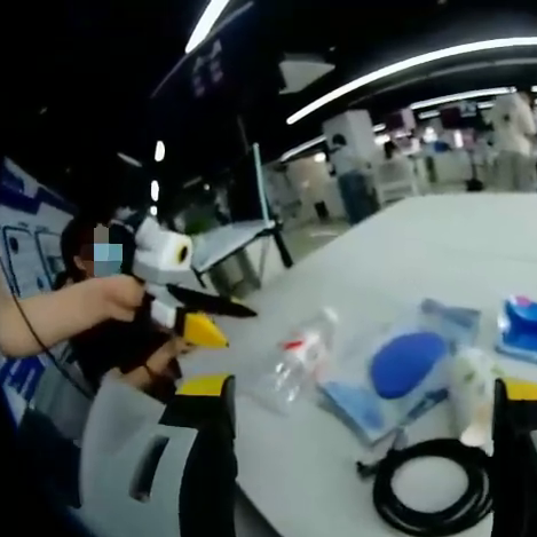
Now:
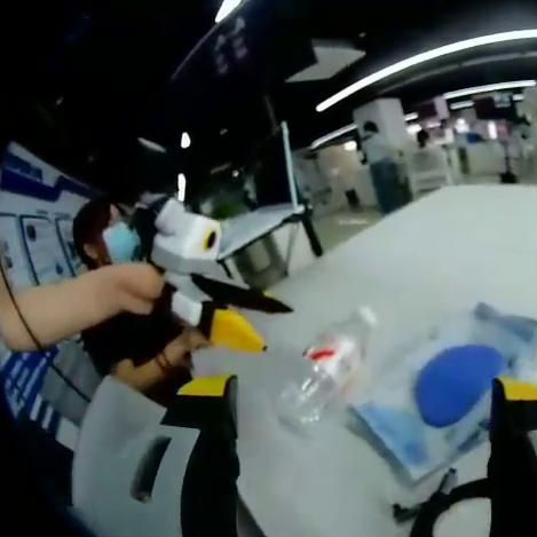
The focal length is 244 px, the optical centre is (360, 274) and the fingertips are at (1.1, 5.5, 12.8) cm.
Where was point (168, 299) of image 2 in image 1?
[148, 307]
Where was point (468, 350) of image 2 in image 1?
[415, 338]
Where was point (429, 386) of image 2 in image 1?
[382, 367]
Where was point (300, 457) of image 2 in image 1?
[279, 431]
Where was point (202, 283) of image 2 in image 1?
[176, 292]
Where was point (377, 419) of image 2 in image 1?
[340, 396]
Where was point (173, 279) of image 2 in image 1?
[151, 289]
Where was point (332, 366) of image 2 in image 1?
[301, 354]
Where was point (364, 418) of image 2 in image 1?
[330, 395]
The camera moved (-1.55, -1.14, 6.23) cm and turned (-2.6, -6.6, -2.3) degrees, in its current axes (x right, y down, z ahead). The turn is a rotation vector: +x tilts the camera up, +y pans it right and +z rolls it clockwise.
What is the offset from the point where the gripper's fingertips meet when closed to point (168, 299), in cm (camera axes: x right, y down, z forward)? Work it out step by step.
Match in image 1: (148, 307)
Lens distortion: too large to triangulate
Estimated depth ≈ 18.4 cm
Right of the camera ≈ -18.9 cm
Down from the camera ≈ 2.5 cm
From the fingertips = (right, down, depth) - fingertips = (-18.9, 2.5, 18.4) - (1.1, 5.5, 12.8) = (-20.0, -3.0, 5.6) cm
Would closing now pinch that exact spot? no
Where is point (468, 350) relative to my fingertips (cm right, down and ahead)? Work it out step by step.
Match in image 1: (415, 338)
Lens distortion: too large to triangulate
Estimated depth ≈ 24.5 cm
Right of the camera ≈ 12.1 cm
Down from the camera ≈ 8.6 cm
From the fingertips = (right, down, depth) - fingertips = (12.1, 8.6, 24.5) - (1.1, 5.5, 12.8) = (11.0, 3.1, 11.7) cm
Would closing now pinch that exact spot? no
